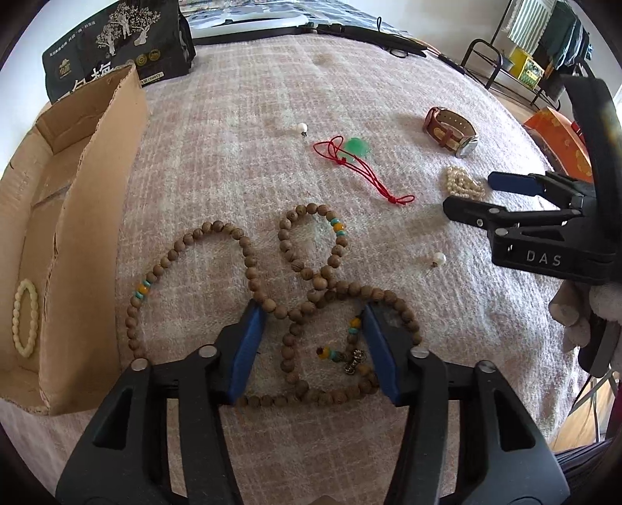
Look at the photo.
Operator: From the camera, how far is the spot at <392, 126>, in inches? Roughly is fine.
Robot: 8 inches
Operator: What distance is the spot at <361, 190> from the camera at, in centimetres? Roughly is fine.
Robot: 15 centimetres
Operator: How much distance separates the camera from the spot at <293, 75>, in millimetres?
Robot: 219 millimetres
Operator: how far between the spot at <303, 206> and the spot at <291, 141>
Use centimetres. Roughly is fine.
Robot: 6 centimetres
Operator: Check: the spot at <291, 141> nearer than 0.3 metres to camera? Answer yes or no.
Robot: yes
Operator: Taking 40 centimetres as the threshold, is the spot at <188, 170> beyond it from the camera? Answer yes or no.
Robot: no
